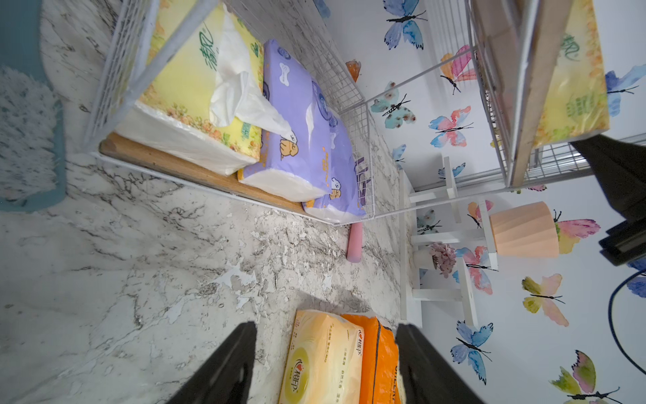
- Please tell me if, in the camera image, the end effector must shift up or down to be aimed at the orange pack @ (380,390).
- down
- How far to go forward till I'm level with the orange pack @ (380,390)? Roughly is fine.
- around 99 millimetres
- What left/right and up/down correction puts the purple pack @ (290,173) dead ahead of the jaws? Roughly is fine.
- left 33 millimetres and up 16 millimetres
- The purple pack @ (290,173) — how far ahead of the fingertips along the approach axis? Roughly is fine.
- around 143 millimetres
- You're trying to reach the orange pack @ (380,390). Move left or right?
- right
